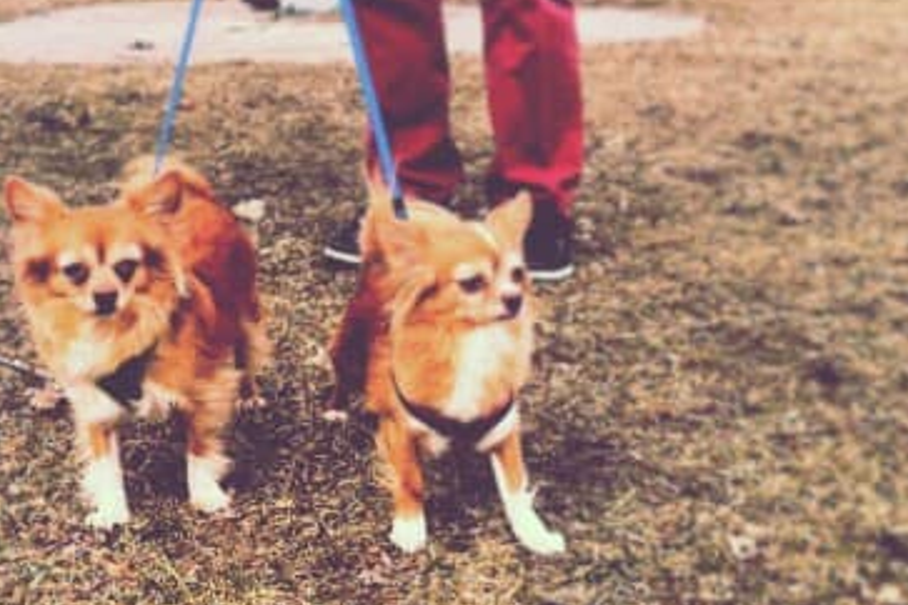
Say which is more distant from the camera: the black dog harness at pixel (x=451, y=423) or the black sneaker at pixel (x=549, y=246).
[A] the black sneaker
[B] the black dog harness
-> [A]
